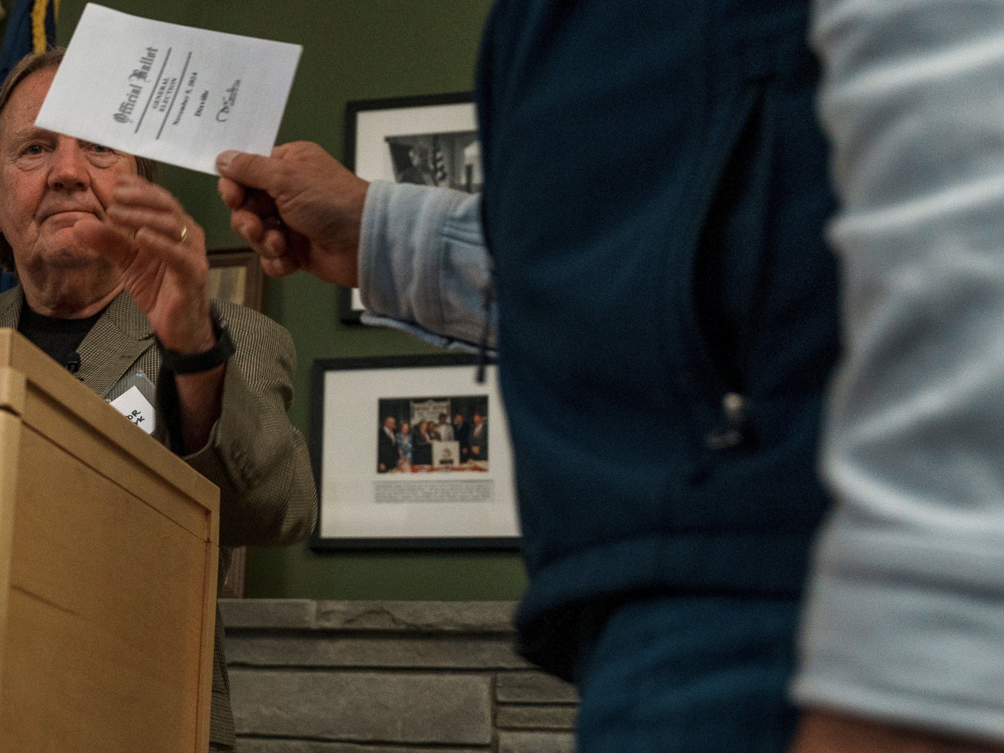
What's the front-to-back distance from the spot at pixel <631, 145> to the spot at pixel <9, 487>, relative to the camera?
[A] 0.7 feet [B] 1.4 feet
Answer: A
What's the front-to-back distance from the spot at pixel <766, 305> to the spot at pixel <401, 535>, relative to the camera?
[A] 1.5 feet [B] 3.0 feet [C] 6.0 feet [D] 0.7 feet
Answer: C
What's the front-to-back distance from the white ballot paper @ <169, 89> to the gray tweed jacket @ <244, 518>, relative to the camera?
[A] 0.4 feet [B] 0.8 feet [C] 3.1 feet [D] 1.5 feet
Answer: D
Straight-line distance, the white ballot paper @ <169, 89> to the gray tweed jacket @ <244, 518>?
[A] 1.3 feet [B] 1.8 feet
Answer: B
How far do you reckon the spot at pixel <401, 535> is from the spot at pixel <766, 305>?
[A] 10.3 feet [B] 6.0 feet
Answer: B
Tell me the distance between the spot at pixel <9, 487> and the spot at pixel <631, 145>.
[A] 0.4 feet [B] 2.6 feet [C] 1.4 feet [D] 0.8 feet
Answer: C
